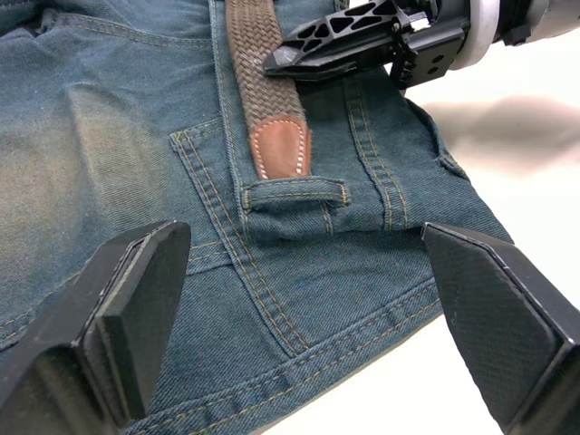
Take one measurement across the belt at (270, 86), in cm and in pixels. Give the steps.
Physical size ≈ 3.1 cm
Edge pixels: (240, 93), (293, 82)
Size in the image = √((293 − 240)² + (93 − 82)²) = 54 px
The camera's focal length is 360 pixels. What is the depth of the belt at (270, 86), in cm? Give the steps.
Distance = focal length × physical size / size in the image = 360 × 3.1 / 54 = 20.7 cm
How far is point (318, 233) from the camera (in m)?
0.179
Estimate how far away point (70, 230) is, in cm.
18.4
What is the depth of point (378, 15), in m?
0.185
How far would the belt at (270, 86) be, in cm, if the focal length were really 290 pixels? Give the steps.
Distance = focal length × physical size / size in the image = 290 × 3.1 / 54 = 16.6 cm
